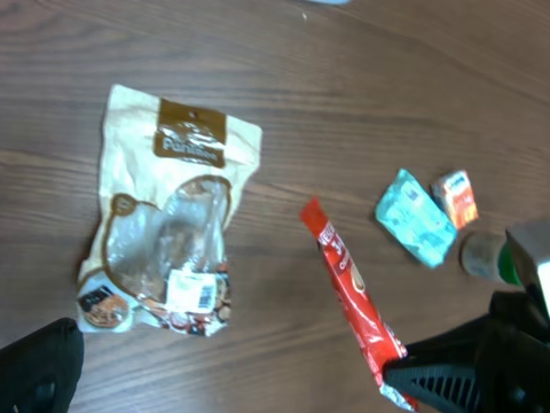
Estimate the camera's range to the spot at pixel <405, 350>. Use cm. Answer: 23.0 cm from the camera.
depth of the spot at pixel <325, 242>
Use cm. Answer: Maybe 23.0 cm.
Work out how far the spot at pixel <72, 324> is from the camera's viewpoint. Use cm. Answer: Roughly 9.0 cm.
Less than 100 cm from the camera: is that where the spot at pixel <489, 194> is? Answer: yes
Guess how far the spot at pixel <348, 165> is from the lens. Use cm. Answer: It's roughly 46.4 cm from the lens.
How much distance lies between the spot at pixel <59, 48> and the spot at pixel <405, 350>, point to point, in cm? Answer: Somewhere around 36.1 cm.
